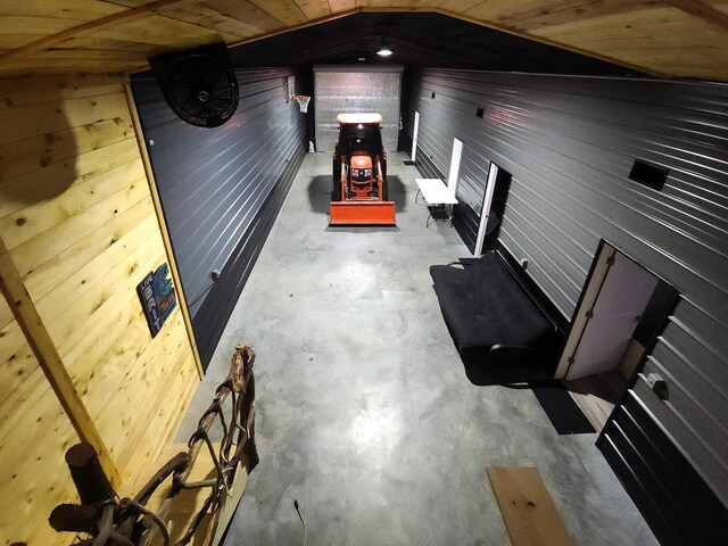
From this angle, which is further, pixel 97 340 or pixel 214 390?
pixel 214 390

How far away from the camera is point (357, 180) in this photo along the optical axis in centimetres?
897

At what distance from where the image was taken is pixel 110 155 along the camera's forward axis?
2.86 m

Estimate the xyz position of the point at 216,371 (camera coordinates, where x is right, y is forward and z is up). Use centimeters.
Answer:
(-187, 468, -125)

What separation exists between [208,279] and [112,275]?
75.8 inches

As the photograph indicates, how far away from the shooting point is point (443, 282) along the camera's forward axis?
586cm

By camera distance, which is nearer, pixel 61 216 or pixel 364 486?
pixel 61 216

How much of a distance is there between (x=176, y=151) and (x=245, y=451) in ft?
10.3

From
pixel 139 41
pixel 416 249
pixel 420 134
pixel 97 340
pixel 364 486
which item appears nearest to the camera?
pixel 139 41

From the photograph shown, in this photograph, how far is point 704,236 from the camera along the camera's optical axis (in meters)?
2.64

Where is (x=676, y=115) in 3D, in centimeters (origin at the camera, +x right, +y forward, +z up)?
(239, 283, 121)

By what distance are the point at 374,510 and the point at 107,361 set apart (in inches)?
99.3

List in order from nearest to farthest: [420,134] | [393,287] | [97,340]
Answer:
[97,340] < [393,287] < [420,134]

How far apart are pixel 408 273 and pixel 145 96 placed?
4.65m

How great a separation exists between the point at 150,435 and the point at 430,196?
6.93 m

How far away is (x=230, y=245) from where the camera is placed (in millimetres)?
5641

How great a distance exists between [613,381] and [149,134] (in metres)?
5.80

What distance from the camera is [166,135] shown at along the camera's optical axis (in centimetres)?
377

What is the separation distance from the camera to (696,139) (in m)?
2.69

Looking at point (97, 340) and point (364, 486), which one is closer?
point (97, 340)

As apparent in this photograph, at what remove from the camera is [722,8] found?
1267 mm

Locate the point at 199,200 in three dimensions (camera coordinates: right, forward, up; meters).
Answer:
(-2.04, 4.58, 0.90)

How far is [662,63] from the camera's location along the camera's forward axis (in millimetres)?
2449
